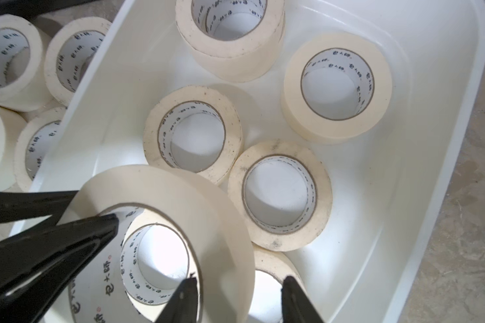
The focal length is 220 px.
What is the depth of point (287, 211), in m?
0.27
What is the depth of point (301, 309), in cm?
7.4
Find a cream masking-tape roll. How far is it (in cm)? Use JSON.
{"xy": [74, 44], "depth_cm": 29.8}
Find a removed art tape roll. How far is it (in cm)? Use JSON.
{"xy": [340, 51], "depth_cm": 25.6}
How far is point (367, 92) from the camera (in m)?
0.26
